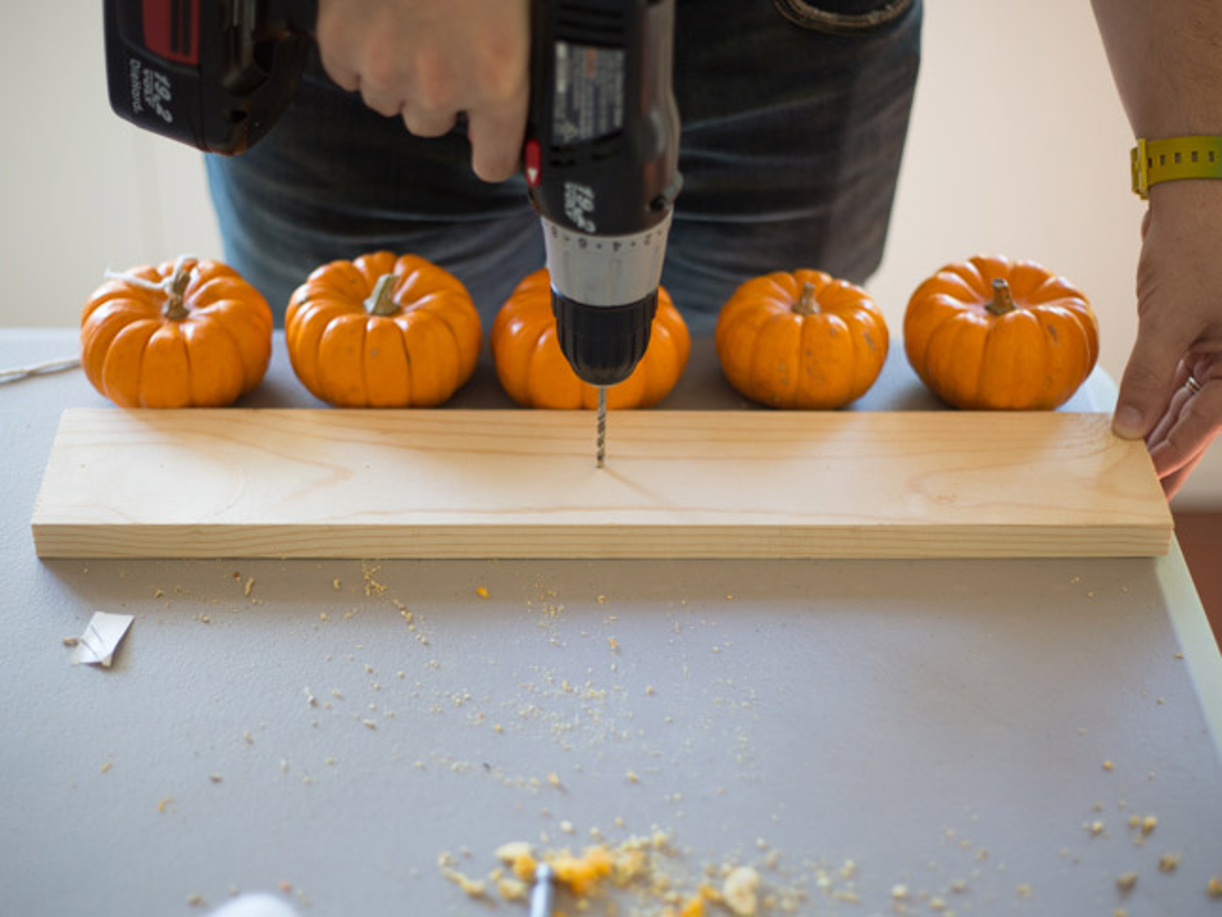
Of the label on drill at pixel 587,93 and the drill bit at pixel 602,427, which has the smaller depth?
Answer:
the label on drill
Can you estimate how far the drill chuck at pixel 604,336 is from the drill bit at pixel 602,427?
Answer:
0.079 meters
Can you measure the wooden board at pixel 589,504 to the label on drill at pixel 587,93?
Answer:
0.192 meters
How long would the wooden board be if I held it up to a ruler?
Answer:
0.471 meters
